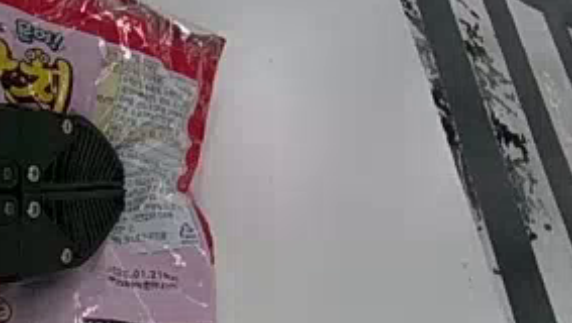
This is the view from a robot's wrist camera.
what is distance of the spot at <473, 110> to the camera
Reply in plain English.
The spot at <473, 110> sits about 208 centimetres away.
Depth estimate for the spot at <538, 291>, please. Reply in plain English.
It's 185 centimetres away.
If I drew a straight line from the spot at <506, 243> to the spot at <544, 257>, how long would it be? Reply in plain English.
roughly 29 centimetres
